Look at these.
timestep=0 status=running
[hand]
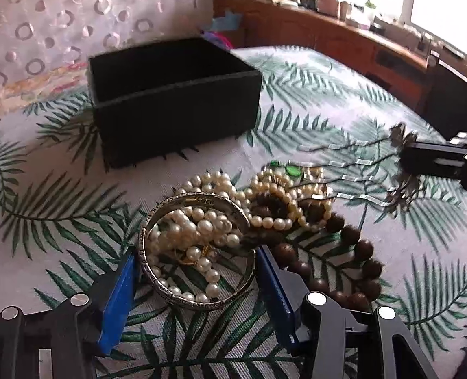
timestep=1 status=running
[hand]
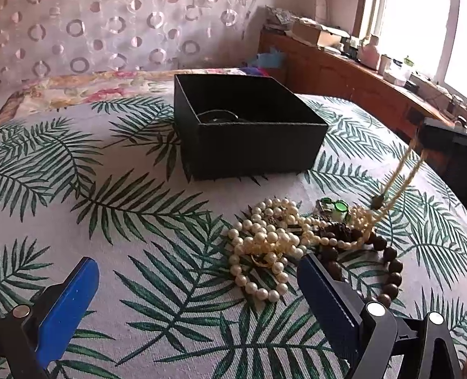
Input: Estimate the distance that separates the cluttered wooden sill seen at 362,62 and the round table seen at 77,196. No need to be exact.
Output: 186 cm
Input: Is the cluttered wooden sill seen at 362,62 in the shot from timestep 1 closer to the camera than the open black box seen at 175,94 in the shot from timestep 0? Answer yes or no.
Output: No
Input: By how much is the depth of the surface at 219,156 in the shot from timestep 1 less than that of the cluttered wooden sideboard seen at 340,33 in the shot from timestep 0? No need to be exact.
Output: 88 cm
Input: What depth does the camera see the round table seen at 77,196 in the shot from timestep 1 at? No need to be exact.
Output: 18 cm
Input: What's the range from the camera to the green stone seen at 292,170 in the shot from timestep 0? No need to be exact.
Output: 18 cm
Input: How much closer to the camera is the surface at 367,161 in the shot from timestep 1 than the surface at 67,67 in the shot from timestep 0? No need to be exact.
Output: 70 cm
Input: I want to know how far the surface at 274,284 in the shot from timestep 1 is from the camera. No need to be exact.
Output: 16 cm
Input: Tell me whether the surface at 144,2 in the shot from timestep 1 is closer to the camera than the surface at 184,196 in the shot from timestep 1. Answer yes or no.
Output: No
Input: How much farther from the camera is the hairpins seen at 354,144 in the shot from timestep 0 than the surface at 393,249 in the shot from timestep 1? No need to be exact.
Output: 4 cm
